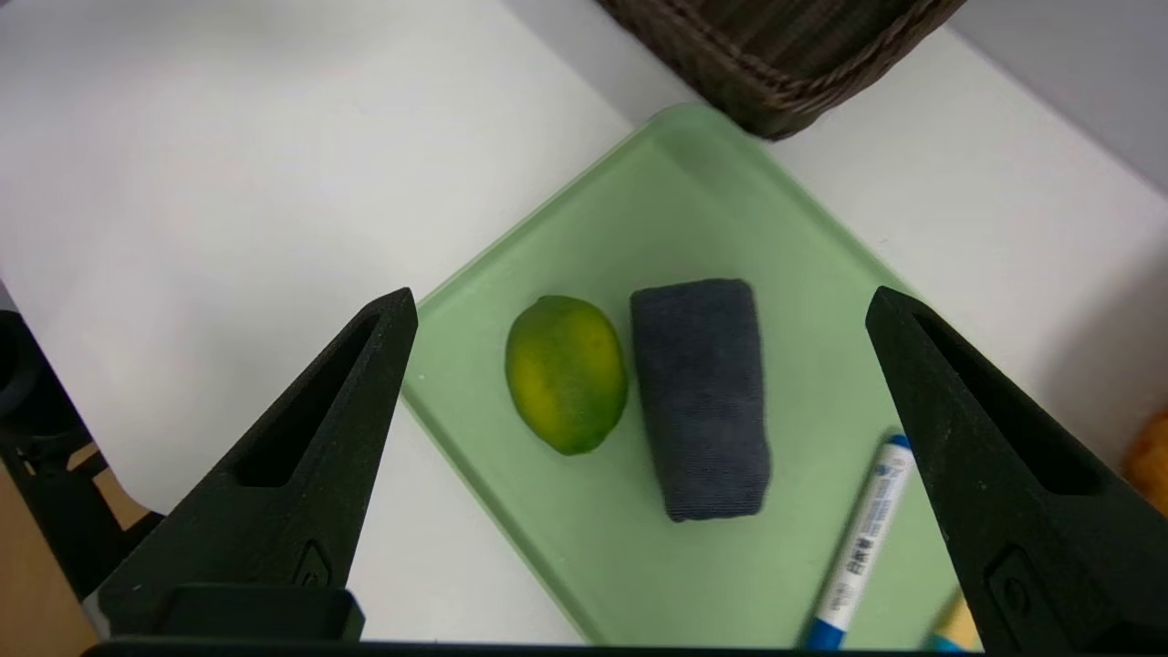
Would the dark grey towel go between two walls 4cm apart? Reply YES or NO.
NO
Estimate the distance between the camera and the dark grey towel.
30.8cm or so.
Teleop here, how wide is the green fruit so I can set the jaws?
Somewhere near 5.9cm.
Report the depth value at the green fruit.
Around 28.9cm.
